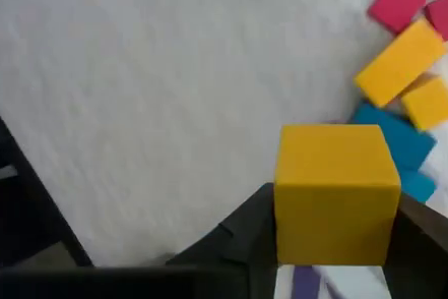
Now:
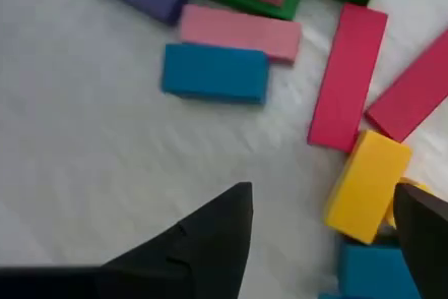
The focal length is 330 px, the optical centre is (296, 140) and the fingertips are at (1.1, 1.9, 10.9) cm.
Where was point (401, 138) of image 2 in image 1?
[445, 38]
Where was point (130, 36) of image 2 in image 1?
out of view
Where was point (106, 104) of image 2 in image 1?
out of view
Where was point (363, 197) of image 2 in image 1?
[390, 73]
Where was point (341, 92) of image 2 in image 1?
out of view
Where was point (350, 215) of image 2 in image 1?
[373, 83]
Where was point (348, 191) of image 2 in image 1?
[379, 65]
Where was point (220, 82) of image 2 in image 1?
out of view
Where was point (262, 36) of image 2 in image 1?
out of view
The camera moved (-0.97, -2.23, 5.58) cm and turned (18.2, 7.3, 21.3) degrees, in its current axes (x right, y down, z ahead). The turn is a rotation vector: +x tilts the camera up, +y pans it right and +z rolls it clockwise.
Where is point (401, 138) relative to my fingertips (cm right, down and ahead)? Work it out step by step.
Match in image 1: (445, 38)
Lens distortion: small
With the camera's turn undone = (445, 38) rotated by (-18.2, -7.3, -21.3) degrees = (366, 111)
Disparity in x = 366 - 401 = -35 px
Pixels from centre = 366 - 296 = 70 px
Depth = (focal length * move right - pixels from centre * move ahead) / disparity = (330 * (-0.97) - 70 * 5.58) / (-35) = (-320.1 - 390.6) / (-35) = -710.7 / (-35) = 20.3 cm
Right of the camera = (x - centre x) * depth / focal length = (401 - 296) * 20.3 / 330 = 6.5 cm
Down from the camera = (y - centre y) * depth / focal length = (138 - 140) * 20.3 / 330 = -0.1 cm
Offset = (right, down, depth) - fingertips = (6.5, -0.1, 20.3) - (1.1, 1.9, 10.9) = (5.4, -2.0, 9.4) cm
Between the fingers? no
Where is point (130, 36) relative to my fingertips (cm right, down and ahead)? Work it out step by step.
Match in image 1: out of view, so can't triangulate
Depth: about 22.8 cm
Right of the camera: about -11.6 cm
Down from the camera: about -7.3 cm
Offset = (right, down, depth) - fingertips = (-11.6, -7.3, 22.8) - (1.1, 1.9, 10.9) = (-12.7, -9.2, 11.9) cm
Between the fingers? no
